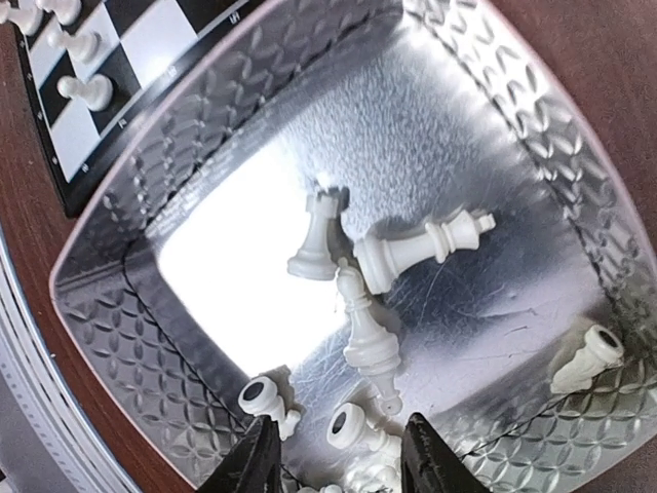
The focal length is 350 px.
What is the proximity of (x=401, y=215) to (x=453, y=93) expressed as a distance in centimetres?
4.6

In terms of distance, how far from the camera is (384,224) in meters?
0.121

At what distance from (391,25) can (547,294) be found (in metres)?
0.113

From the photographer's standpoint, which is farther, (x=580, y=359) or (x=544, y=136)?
(x=580, y=359)

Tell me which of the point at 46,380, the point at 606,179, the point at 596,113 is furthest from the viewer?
the point at 46,380

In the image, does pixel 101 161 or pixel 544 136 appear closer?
pixel 544 136

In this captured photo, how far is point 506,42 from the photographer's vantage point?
6.5 cm

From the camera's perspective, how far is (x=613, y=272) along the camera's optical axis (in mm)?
90

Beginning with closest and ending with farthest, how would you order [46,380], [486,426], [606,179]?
1. [606,179]
2. [486,426]
3. [46,380]

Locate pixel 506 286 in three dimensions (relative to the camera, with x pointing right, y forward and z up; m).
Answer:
(0.063, 0.116, -0.015)

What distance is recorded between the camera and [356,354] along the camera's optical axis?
0.115 meters

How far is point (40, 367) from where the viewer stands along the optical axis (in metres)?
0.196

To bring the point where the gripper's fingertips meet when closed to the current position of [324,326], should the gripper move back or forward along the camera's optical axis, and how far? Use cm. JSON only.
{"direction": "forward", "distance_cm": 4.1}

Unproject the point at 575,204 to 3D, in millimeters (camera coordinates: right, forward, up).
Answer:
(78, 94, 13)

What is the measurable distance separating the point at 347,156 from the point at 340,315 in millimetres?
59

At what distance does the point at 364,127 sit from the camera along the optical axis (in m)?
0.116

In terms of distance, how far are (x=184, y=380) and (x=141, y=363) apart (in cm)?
2.3

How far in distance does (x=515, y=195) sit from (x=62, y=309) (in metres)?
0.175

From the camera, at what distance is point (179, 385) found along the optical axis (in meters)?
0.138

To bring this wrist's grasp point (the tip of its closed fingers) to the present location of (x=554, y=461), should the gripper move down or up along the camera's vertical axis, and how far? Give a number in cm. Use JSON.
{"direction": "down", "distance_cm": 2.6}

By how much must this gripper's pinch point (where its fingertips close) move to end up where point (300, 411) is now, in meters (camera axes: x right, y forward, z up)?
(-0.017, 0.051, -0.020)

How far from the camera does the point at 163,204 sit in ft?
0.449

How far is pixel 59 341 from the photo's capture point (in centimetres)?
18.2

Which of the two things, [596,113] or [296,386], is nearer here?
[596,113]

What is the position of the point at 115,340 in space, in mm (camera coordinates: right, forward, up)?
(-91, 122, -40)

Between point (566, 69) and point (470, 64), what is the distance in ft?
0.140

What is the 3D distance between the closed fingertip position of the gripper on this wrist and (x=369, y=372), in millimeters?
29
